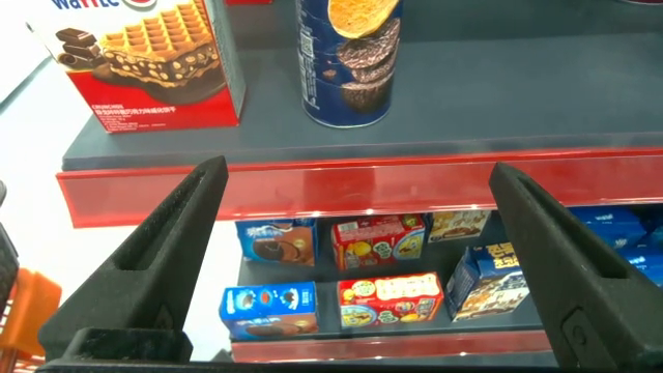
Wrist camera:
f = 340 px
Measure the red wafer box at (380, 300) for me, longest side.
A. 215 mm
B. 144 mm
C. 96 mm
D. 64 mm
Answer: B. 144 mm
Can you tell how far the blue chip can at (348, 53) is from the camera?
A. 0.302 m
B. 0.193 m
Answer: B. 0.193 m
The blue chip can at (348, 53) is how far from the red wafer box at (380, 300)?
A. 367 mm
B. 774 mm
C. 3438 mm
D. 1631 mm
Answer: A. 367 mm
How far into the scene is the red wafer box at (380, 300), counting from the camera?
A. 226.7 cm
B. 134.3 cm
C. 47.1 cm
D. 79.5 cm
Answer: C. 47.1 cm
